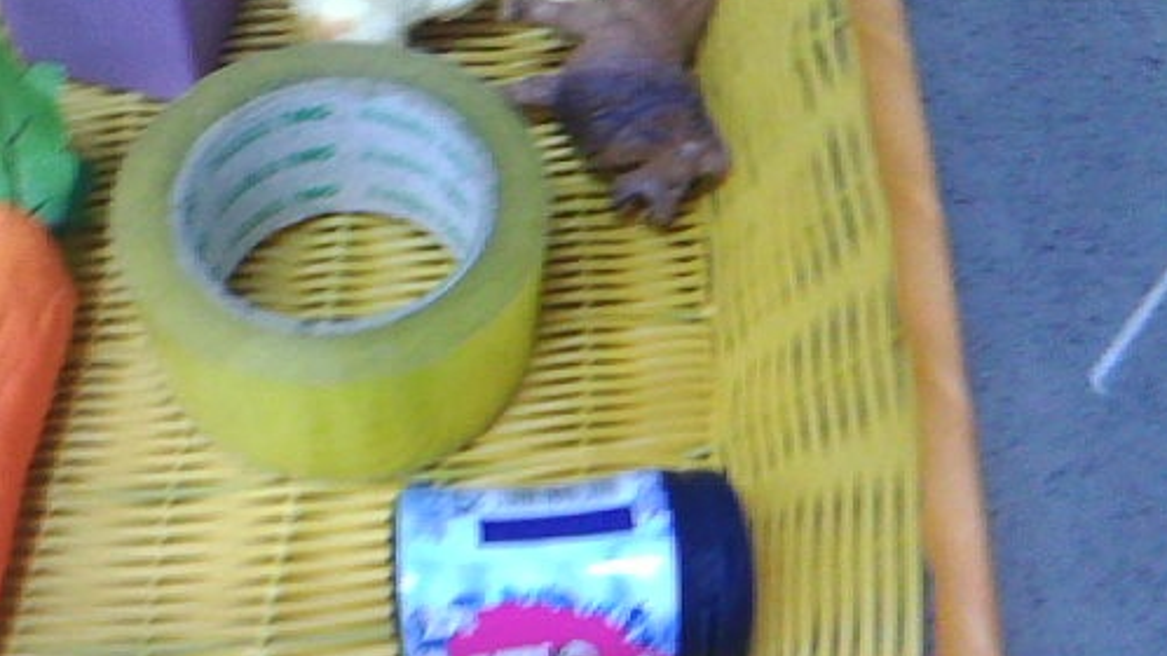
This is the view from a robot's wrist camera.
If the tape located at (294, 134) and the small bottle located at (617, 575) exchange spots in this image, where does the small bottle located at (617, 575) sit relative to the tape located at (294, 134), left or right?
left
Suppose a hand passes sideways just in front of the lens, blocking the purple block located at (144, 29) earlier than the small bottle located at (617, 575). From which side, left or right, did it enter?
left
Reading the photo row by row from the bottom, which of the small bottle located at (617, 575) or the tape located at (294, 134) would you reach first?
the small bottle
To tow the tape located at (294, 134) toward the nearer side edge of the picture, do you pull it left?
yes
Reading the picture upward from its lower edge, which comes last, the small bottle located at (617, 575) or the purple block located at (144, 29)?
the purple block
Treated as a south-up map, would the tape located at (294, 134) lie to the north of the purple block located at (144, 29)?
yes
